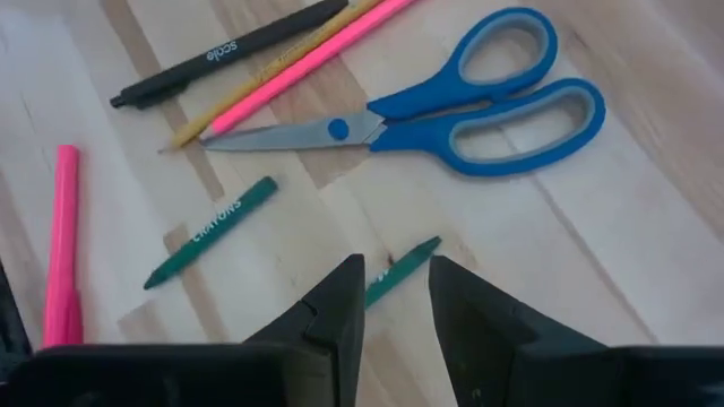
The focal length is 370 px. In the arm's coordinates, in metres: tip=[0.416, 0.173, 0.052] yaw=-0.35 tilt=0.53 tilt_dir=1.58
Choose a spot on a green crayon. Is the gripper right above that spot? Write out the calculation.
Green crayon: at (398, 271)
Spot straight below the gripper: (412, 263)
Error right in the image ≈ -0.006 m
Error up in the image ≈ -0.003 m
Image right, in the arm's axes = (cos(yaw), sin(yaw)) = (cos(-0.35), sin(-0.35)) = (0.939, -0.343)
Image up, in the arm's axes = (-sin(yaw), cos(yaw)) = (0.343, 0.939)
Move = error right × image right + error up × image up = -0.006 × (0.939, -0.343) + (-0.003) × (0.343, 0.939) = (-0.007, -0.001) m
Goal = tip + move = (0.416, 0.173) + (-0.007, -0.001) = (0.409, 0.172) m
Distance to move = √((-0.007)² + (-0.001)²) = 0.007 m
Lined up (within 0.02 m)? 0.007 < 0.02, so yes
